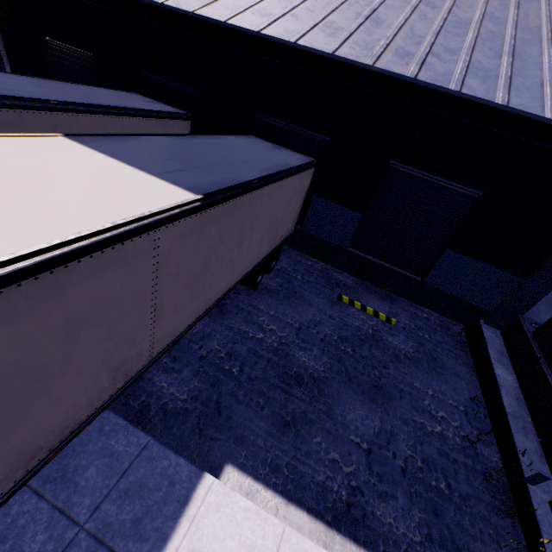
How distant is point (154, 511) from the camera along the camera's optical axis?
392 cm

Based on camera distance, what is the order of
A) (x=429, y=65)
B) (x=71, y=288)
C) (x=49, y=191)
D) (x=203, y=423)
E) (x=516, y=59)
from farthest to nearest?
1. (x=203, y=423)
2. (x=516, y=59)
3. (x=429, y=65)
4. (x=49, y=191)
5. (x=71, y=288)

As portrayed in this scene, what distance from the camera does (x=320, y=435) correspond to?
590 centimetres

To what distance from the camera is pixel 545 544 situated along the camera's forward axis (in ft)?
16.4

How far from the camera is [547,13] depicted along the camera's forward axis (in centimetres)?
446

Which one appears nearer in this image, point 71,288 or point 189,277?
point 71,288

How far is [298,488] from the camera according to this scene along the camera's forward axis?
5012 millimetres

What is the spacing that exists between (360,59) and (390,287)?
9.01 metres

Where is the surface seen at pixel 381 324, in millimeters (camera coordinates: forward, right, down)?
(9648, 3694, 1704)

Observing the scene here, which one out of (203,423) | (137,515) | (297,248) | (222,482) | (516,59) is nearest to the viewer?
(516,59)

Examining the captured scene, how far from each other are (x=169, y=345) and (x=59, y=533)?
104 inches

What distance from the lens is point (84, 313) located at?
2.84 meters

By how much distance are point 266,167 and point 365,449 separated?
6.66 m

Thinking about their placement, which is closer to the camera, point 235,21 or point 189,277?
point 235,21

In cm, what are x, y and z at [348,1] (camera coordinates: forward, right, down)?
(411, 109, -409)

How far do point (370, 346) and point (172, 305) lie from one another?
6413 millimetres

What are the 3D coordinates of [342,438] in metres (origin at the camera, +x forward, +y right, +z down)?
(5.98, 1.45, 3.53)

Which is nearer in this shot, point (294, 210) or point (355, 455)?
point (355, 455)

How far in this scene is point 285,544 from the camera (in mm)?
3982

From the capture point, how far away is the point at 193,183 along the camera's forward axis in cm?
430

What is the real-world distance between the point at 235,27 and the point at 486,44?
10.7 ft

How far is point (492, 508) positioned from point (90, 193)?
9.00 meters

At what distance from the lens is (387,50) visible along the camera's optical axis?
330cm
